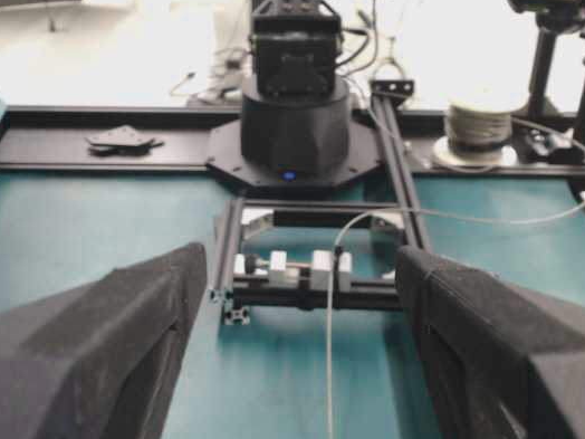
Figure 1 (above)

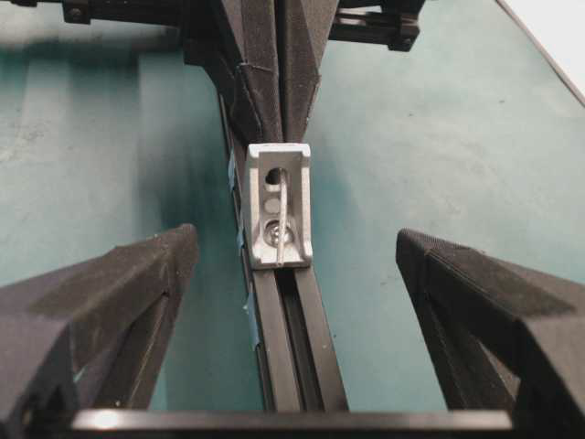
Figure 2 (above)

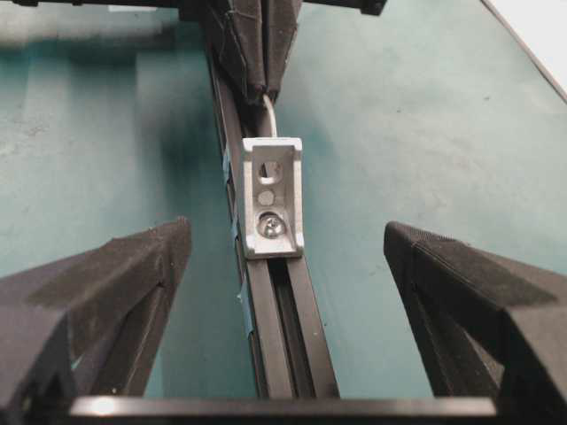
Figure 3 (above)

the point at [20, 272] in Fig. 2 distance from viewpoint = 21cm
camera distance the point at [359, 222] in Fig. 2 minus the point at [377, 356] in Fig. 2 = 4cm
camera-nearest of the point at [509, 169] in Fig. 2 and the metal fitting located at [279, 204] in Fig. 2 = The metal fitting located at [279, 204] in Fig. 2
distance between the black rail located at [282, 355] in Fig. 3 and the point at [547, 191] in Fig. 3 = 18cm
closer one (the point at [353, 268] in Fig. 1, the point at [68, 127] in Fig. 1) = The point at [353, 268] in Fig. 1
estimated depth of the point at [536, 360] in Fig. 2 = 9cm
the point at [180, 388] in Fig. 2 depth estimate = 19cm
